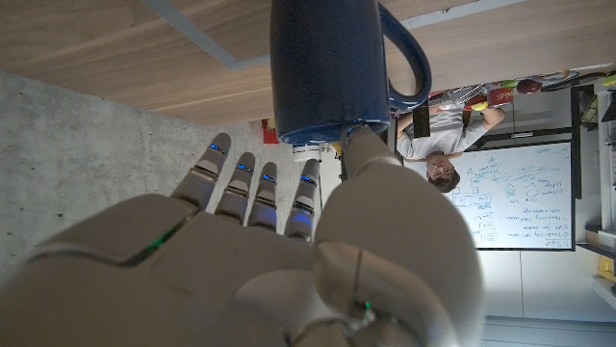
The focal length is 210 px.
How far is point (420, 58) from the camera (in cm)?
15.7
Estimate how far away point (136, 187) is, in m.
0.371
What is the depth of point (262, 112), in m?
0.466
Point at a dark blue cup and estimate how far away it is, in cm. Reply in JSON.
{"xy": [334, 92], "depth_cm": 12.0}
